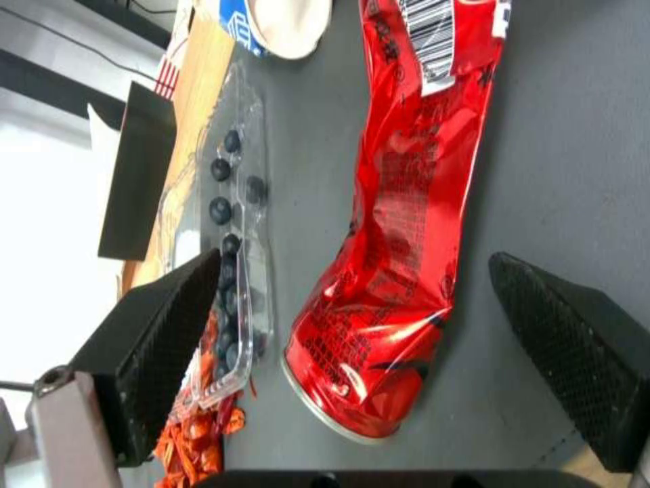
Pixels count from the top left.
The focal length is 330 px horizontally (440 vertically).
**What's the distance to pixel (204, 47) from the camera position? Roughly is fine. Write numbers in words.**
forty-eight centimetres

**Estimate the camera's range to pixel (465, 362). Roughly is fine. Write numbers in words.**
thirteen centimetres

**Checking: how far is pixel (152, 320) from my camera right now? Roughly is fine. Write numbers in words.**
eight centimetres

**Quick one: pixel (598, 272) nearer the lens than pixel (291, 176)?**
yes

**If you measured straight from pixel (598, 272) to pixel (204, 47) with a ruler, what would you get? Roughly is fine. Write numbers in words.**
fifty-one centimetres

